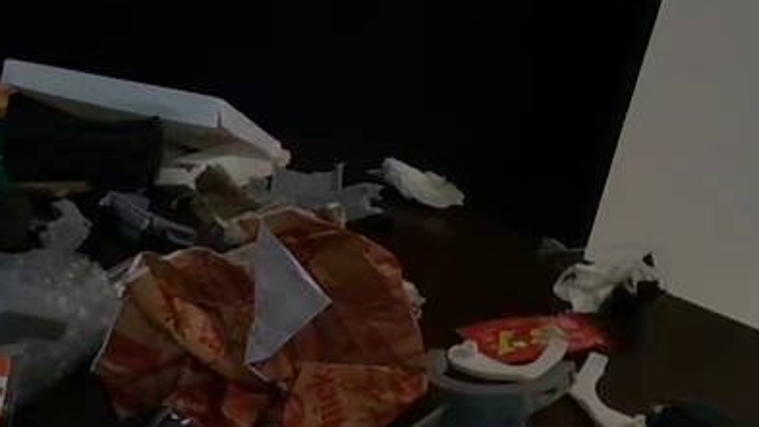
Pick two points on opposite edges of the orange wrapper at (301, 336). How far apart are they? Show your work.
Real size: about 12.7 cm
Endpoints: (112, 395), (409, 303)
Apparent size = sqrt((409 - 112)^2 + (395 - 303)^2) = 311 px
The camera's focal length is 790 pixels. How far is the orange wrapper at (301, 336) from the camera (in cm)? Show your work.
Depth = focal length * real size / apparent size = 790 * 12.7 / 311 = 32.3 cm
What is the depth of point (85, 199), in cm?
50.6
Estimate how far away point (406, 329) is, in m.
0.315
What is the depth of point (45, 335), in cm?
33.3
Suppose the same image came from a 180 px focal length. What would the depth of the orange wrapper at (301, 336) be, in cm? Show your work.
Depth = focal length * real size / apparent size = 180 * 12.7 / 311 = 7.4 cm
